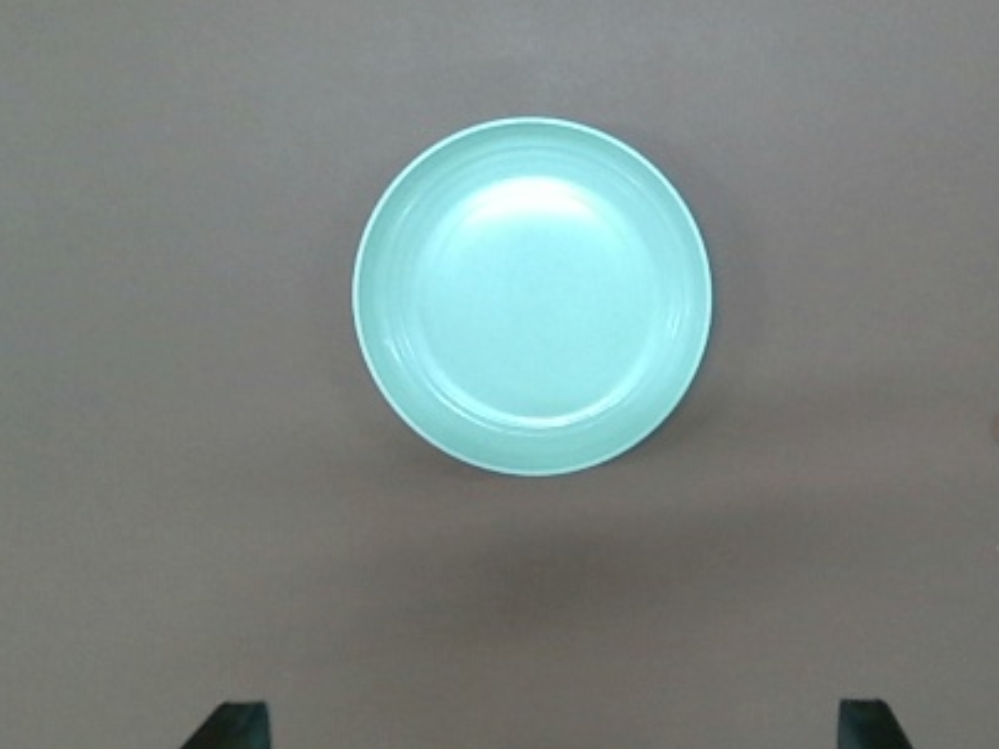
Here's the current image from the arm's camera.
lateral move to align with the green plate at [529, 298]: 1.6 inches to the left.
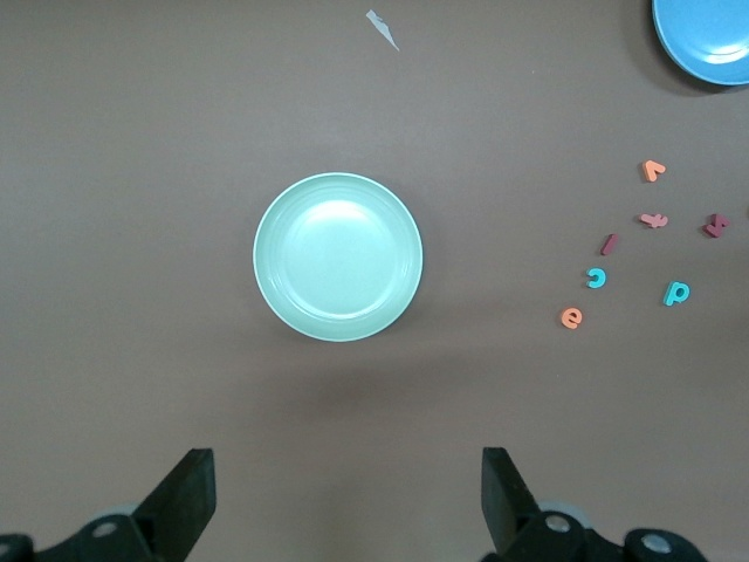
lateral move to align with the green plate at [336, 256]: 1.6 inches to the left.
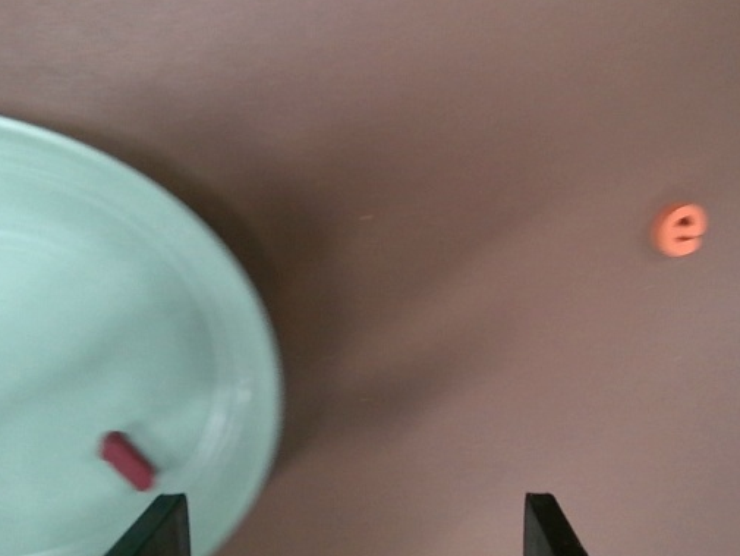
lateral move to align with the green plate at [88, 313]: 3.9 inches to the left.
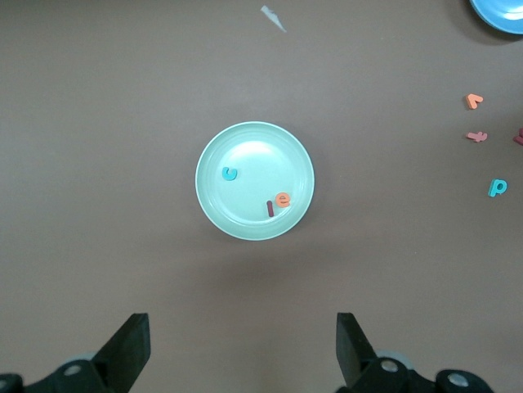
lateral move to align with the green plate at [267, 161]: 0.6 inches to the right.
